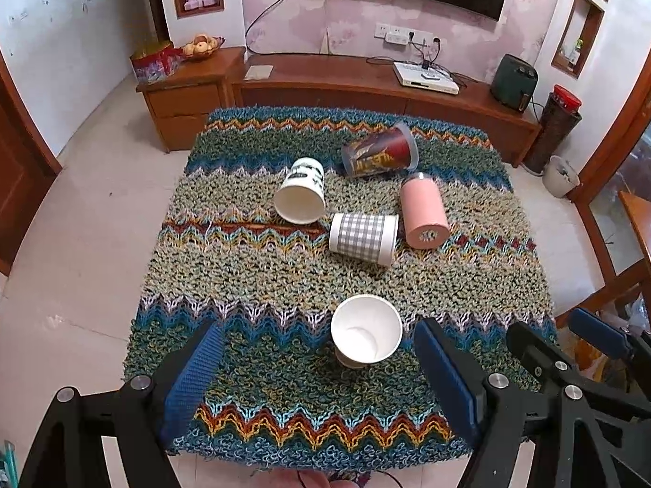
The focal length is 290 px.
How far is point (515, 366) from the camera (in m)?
0.321
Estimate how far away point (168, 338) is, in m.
0.339
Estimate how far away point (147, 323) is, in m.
0.349
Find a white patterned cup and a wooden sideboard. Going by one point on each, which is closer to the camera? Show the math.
White patterned cup: pixel (297, 201), depth ≈ 39.9 cm
Wooden sideboard: pixel (334, 81), depth ≈ 124.1 cm
Compare the depths: 39.9 < 124.1
Closer: white patterned cup
